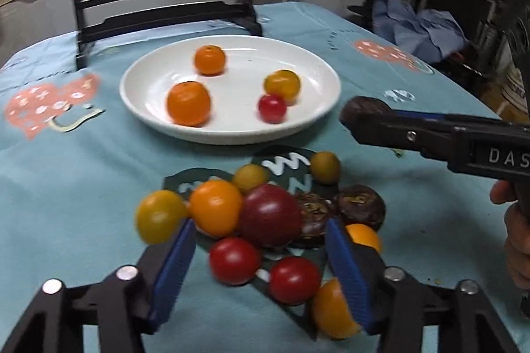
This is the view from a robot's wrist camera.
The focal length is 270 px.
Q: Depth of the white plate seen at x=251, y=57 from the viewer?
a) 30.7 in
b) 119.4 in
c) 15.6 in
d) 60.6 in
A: c)
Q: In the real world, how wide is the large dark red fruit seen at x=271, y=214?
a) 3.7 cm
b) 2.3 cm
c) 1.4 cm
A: a)
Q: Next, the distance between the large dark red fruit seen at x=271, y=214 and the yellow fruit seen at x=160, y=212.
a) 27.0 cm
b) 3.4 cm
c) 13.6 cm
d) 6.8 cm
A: d)
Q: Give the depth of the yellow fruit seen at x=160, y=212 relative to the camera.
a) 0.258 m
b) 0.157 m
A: b)
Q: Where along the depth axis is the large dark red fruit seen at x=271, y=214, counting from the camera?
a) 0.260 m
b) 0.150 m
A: b)
